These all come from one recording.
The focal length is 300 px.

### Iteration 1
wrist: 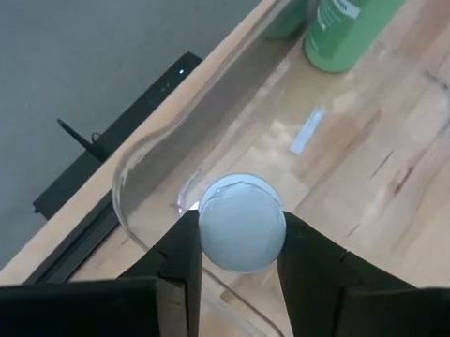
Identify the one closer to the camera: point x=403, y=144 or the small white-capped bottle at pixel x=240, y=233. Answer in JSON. {"estimate": "small white-capped bottle at pixel x=240, y=233"}
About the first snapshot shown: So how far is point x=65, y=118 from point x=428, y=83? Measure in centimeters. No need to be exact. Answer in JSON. {"estimate_cm": 115}

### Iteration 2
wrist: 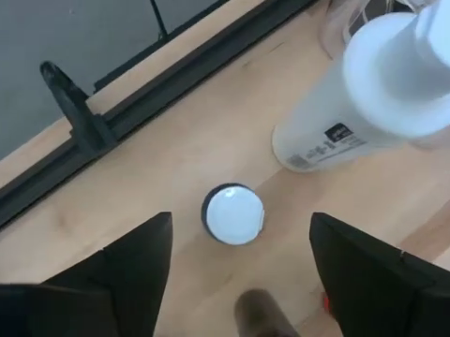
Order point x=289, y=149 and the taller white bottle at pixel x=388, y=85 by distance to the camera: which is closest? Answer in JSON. {"estimate": "taller white bottle at pixel x=388, y=85"}
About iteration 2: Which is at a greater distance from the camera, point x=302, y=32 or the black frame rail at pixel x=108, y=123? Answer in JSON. {"estimate": "point x=302, y=32"}
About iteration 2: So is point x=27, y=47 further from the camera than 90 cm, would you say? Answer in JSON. {"estimate": true}

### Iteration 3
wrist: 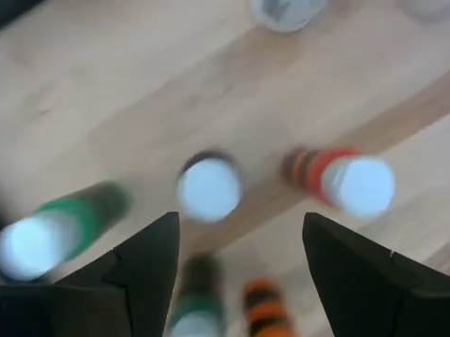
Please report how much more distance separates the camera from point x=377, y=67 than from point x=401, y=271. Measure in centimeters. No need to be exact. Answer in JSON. {"estimate_cm": 16}
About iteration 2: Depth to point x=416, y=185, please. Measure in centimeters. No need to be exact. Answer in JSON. {"estimate_cm": 25}
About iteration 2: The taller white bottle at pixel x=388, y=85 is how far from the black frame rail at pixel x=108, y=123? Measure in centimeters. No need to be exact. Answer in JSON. {"estimate_cm": 19}
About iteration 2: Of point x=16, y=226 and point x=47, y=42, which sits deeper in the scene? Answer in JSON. {"estimate": "point x=47, y=42"}
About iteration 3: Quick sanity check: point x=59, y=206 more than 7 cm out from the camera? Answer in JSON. {"estimate": true}
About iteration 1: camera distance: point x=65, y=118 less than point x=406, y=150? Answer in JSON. {"estimate": false}
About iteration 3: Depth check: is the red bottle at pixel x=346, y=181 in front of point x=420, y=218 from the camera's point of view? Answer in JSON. {"estimate": true}
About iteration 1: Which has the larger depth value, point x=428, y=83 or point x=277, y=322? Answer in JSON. {"estimate": "point x=428, y=83"}
